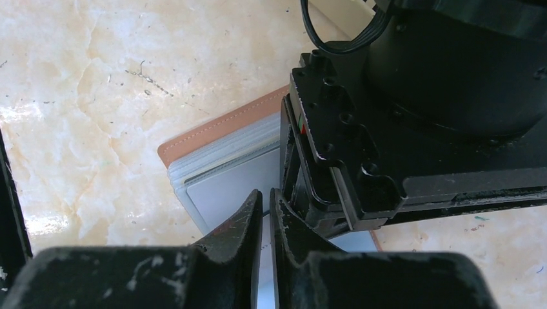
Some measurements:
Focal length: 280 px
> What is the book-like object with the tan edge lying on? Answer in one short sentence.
It is lying on a pale, marble-patterned surface.
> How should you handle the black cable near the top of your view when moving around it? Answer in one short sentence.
Keep your gripper clear of the cable so that you don't snag or pull it.
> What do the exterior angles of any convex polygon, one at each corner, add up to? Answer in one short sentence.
They always add up to 360 degrees.
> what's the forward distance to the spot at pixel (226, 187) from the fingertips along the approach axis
Roughly 11 mm.
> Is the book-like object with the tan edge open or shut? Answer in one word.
Shut
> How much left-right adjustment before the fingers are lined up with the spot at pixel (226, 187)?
From here, 23 mm left.
